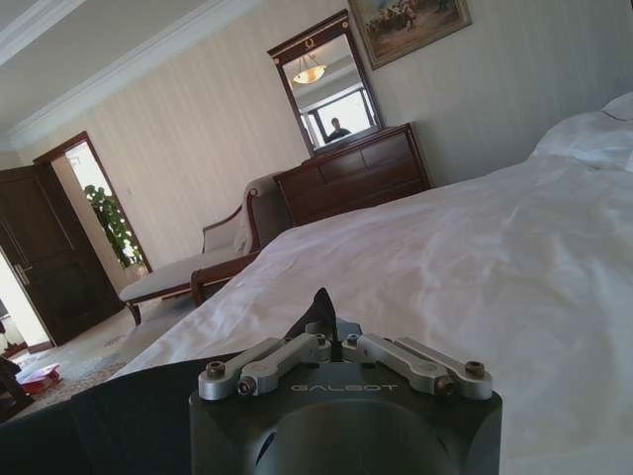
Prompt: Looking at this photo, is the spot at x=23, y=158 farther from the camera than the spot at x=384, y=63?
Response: yes

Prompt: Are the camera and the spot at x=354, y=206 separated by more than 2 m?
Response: yes

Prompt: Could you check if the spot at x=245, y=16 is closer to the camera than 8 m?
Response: yes

